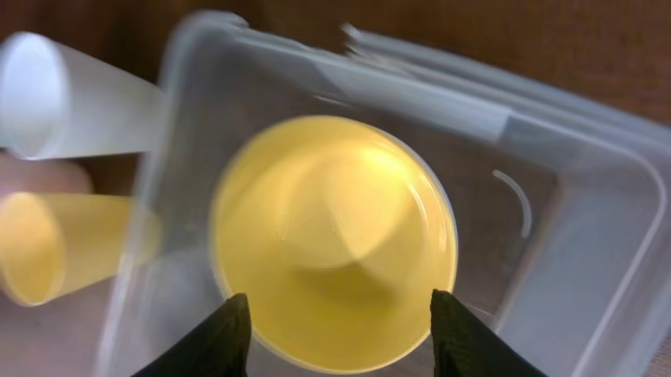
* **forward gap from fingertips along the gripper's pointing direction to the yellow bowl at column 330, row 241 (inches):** 3.8
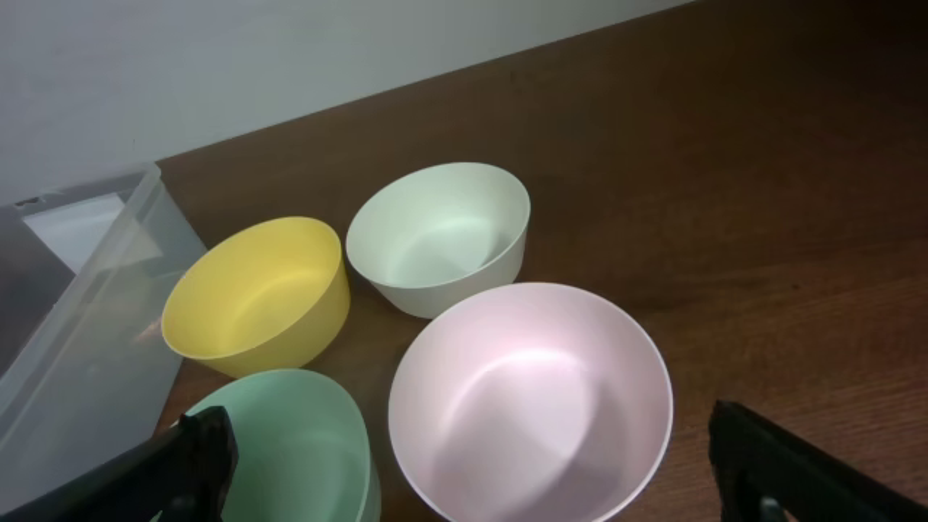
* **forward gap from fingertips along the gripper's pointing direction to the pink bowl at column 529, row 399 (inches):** 4.7
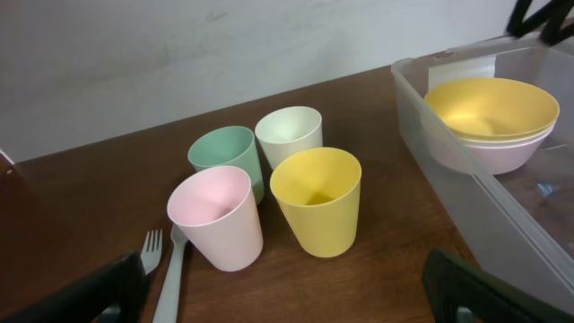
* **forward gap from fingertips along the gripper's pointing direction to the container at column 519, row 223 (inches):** 2.5
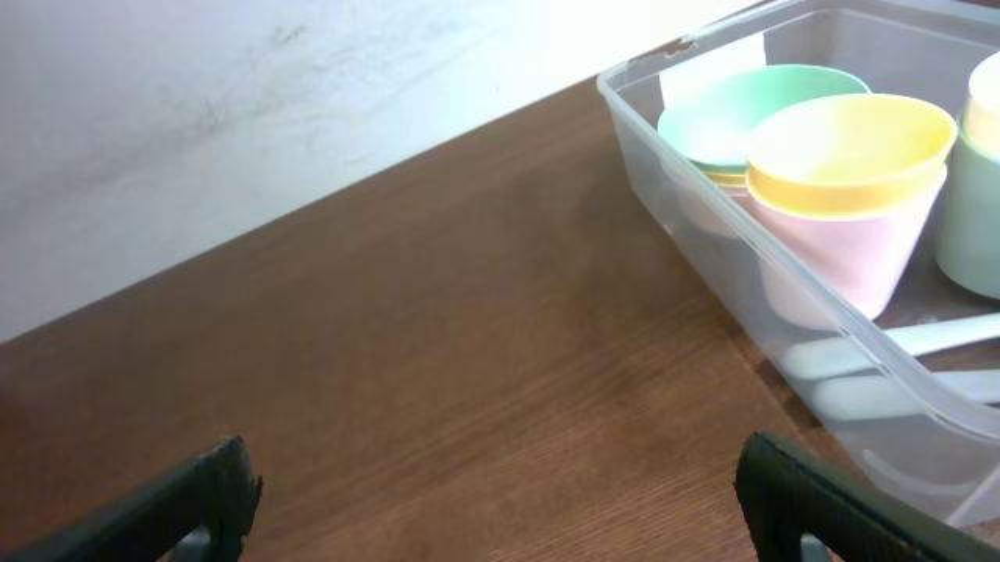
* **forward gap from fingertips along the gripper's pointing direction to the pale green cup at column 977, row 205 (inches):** 5.7
